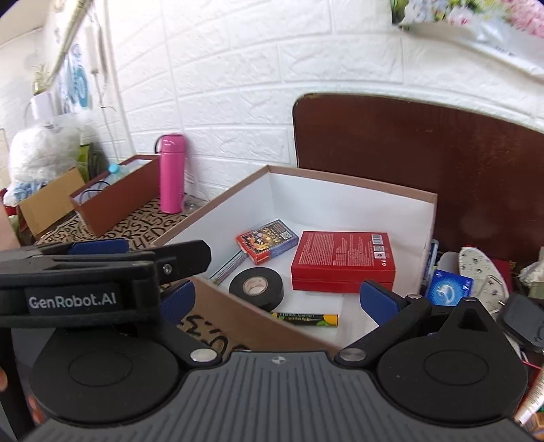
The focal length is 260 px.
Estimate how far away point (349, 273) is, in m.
0.313
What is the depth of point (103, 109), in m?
0.741
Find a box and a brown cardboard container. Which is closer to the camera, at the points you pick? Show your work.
Box: at (331, 261), depth ≈ 33.1 cm
Brown cardboard container: at (119, 198), depth ≈ 59.2 cm
Depths: 33.1 < 59.2
Closer: box
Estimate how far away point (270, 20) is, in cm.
32.0
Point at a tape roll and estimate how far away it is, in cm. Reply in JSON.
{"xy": [259, 286], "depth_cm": 35.8}
